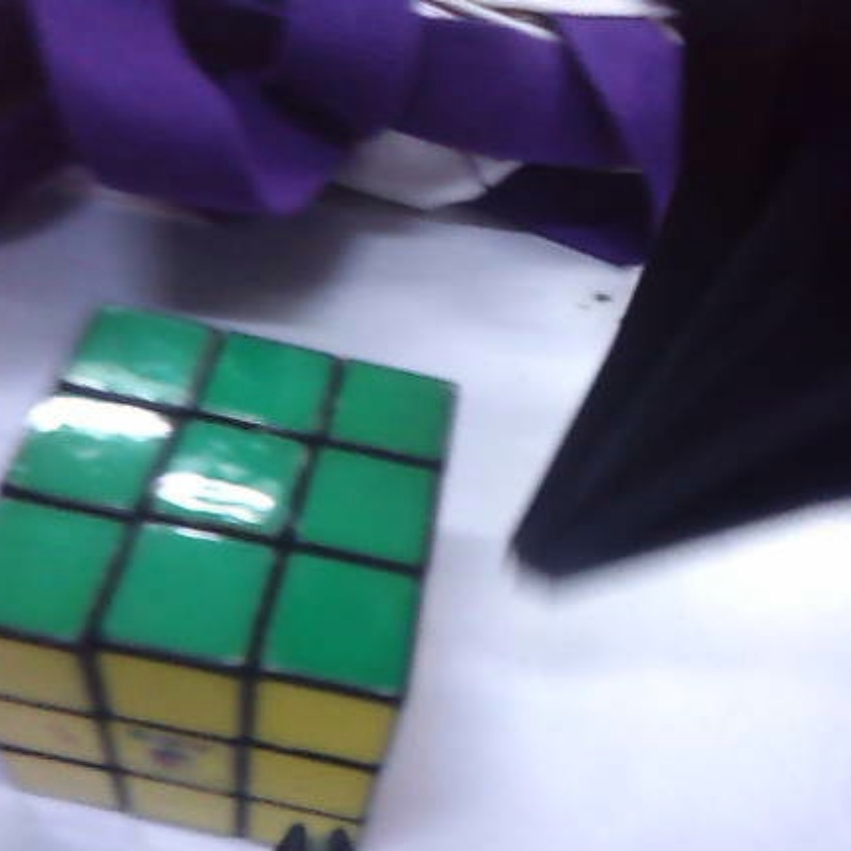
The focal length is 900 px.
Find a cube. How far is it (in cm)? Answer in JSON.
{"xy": [177, 607], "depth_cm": 10.7}
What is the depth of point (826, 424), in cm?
10.6
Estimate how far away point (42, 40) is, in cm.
17.1
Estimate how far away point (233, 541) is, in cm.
11.4
